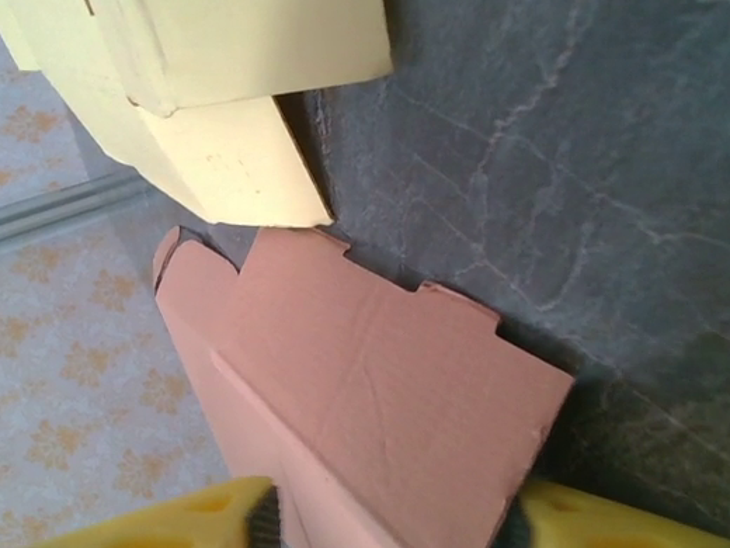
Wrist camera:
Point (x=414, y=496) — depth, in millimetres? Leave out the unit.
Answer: 86
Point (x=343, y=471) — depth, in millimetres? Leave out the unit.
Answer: 98
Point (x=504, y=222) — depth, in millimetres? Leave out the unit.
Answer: 79
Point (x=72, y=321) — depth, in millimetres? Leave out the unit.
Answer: 664
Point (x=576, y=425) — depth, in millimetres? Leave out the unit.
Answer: 83
